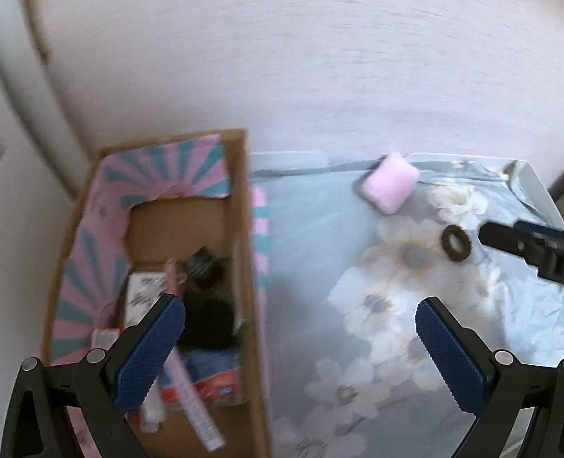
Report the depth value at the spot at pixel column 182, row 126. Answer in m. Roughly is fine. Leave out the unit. 0.28
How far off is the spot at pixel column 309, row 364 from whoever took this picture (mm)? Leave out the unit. 238
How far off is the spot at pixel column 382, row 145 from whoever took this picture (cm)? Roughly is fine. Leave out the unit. 34
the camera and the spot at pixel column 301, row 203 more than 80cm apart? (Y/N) N
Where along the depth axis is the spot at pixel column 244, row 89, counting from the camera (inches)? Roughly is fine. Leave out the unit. 10
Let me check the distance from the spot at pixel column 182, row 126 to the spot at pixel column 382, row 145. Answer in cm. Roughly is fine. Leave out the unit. 25
